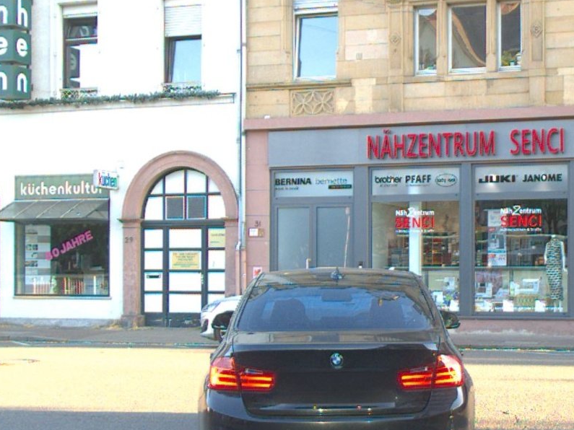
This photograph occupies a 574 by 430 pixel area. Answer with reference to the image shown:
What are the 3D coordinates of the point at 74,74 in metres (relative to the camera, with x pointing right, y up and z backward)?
(-5.24, 3.33, -29.97)

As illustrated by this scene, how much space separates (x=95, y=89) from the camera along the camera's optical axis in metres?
35.6

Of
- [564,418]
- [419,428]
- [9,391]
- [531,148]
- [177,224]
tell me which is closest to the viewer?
[419,428]

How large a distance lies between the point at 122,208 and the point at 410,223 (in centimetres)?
729

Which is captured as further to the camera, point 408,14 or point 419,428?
point 408,14

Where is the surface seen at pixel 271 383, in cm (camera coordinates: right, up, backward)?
(-9, -94, -685)

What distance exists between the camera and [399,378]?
6.69m

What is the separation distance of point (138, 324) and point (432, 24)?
1048 cm

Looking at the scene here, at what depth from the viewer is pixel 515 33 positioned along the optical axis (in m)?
30.6

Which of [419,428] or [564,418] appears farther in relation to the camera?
[564,418]

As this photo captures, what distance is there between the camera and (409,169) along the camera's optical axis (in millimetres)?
25772

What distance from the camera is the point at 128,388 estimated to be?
14327 millimetres

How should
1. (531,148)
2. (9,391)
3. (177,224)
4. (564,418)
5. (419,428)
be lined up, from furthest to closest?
1. (177,224)
2. (531,148)
3. (9,391)
4. (564,418)
5. (419,428)

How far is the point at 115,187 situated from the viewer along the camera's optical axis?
93.2 ft

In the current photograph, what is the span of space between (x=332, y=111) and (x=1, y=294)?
32.1 feet

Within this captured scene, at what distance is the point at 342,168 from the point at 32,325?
8.82 meters

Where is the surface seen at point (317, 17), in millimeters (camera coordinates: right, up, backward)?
(708, 4332, -27160)

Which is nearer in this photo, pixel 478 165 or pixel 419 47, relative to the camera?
pixel 478 165

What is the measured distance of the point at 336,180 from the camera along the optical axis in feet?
87.2

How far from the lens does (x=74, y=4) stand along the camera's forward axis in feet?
96.5

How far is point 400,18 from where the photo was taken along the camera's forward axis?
25.9 meters

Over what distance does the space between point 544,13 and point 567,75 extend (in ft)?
4.52

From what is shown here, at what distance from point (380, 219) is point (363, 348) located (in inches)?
816
